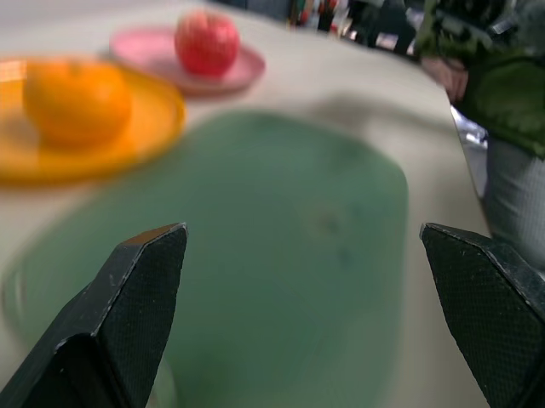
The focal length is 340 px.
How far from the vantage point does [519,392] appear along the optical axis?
0.06 metres

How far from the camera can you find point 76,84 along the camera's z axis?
23.4cm

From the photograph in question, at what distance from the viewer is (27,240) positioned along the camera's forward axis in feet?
0.61

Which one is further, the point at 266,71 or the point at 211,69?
the point at 266,71

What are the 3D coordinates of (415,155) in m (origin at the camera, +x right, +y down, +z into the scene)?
(0.154, -0.053, 0.362)

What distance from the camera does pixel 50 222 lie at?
0.20 m

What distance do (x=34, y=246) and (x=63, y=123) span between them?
3.79 inches

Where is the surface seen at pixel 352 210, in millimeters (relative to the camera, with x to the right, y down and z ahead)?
(62, 4, 261)

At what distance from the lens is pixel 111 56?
42.6 centimetres

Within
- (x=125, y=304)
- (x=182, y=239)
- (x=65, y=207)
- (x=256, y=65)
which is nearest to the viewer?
(x=125, y=304)

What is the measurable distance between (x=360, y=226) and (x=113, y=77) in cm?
21.8

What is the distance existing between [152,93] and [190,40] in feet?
0.29

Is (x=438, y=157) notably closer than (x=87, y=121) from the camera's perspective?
No

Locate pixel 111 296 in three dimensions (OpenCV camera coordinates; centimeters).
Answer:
(-2.9, 1.6, 6.0)

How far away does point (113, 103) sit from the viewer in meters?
0.25

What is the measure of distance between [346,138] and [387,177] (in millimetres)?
71

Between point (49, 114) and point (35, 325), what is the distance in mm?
149

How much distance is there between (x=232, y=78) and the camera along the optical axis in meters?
0.42

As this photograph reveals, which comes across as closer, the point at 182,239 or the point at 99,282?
the point at 99,282

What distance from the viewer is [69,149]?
0.25 metres

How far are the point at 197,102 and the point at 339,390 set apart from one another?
12.13 inches

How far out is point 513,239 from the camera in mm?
714

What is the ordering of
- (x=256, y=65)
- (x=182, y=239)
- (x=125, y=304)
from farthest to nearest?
(x=256, y=65)
(x=182, y=239)
(x=125, y=304)
